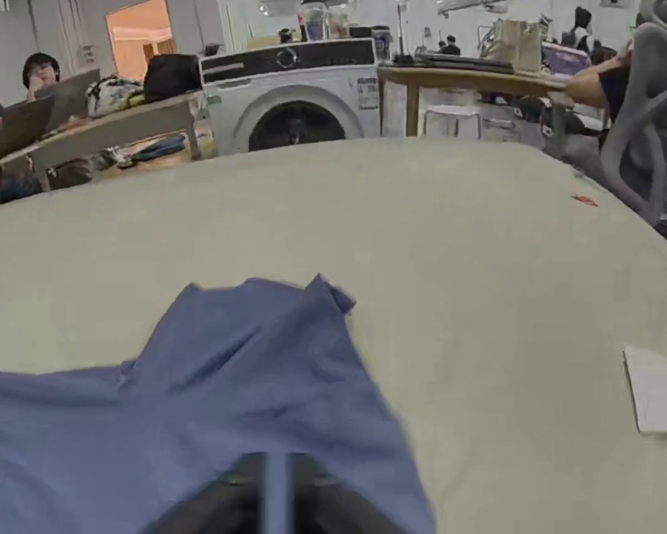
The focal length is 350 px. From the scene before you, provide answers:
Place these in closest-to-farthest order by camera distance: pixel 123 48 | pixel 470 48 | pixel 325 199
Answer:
pixel 325 199 < pixel 123 48 < pixel 470 48

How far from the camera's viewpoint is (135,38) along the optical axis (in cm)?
456.2

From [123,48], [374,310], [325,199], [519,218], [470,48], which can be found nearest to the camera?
[374,310]

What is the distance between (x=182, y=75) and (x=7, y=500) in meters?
1.263

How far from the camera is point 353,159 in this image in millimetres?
755

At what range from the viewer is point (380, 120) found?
3.864 feet

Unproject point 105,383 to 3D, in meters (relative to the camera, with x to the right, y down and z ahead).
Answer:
(-0.186, 0.094, 0.237)

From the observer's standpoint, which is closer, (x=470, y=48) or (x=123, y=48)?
(x=123, y=48)

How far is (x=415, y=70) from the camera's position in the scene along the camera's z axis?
1.059m

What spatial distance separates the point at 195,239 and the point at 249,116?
0.824 meters

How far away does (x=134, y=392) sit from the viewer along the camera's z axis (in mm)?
231

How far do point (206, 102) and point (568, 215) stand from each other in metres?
1.102

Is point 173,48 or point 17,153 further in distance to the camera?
point 173,48

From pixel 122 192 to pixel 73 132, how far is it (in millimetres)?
523

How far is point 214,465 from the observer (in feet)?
0.618

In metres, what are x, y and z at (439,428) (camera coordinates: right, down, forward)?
(0.076, 0.107, 0.219)

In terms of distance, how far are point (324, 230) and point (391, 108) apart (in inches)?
36.99

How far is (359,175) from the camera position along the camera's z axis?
2.153 ft

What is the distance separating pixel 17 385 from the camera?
0.737ft

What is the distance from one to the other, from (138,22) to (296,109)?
18.771 ft

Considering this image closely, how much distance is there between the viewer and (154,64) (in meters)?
1.029

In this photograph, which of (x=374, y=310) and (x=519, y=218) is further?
(x=519, y=218)

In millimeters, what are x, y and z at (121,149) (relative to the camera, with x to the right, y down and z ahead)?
(-1232, -741, 1781)
